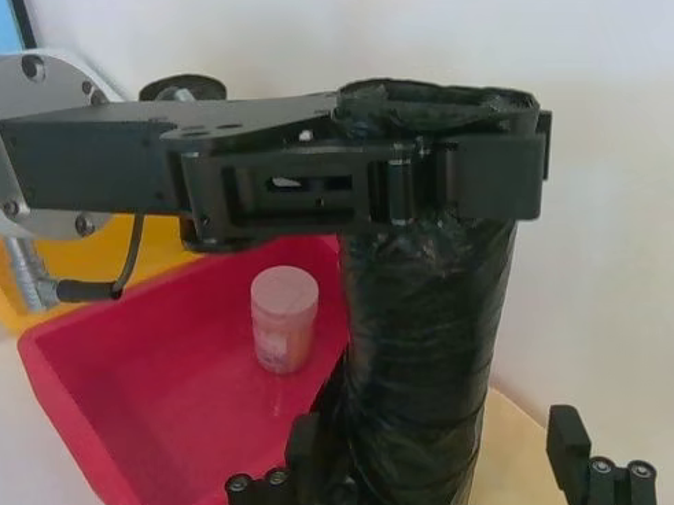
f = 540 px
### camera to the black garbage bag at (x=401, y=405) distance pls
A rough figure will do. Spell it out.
Six inches.

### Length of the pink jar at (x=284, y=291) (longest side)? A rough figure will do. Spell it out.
Three inches.

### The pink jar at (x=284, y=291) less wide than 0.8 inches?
No.

